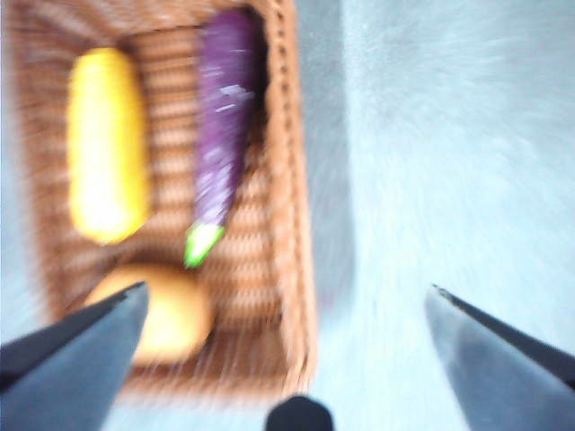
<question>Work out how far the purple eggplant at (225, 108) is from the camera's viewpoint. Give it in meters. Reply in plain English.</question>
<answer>The purple eggplant at (225, 108) is at a depth of 0.26 m.</answer>
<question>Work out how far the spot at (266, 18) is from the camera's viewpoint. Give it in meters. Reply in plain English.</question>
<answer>The spot at (266, 18) is at a depth of 0.26 m.</answer>
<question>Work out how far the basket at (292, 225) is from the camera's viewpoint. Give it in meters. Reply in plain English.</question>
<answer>The basket at (292, 225) is at a depth of 0.25 m.</answer>
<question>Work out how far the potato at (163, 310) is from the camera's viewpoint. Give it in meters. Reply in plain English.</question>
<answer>The potato at (163, 310) is at a depth of 0.27 m.</answer>
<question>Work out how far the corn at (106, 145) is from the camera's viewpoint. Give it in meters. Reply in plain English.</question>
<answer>The corn at (106, 145) is at a depth of 0.27 m.</answer>
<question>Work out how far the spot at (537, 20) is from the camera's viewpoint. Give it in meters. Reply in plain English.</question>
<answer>The spot at (537, 20) is at a depth of 0.25 m.</answer>
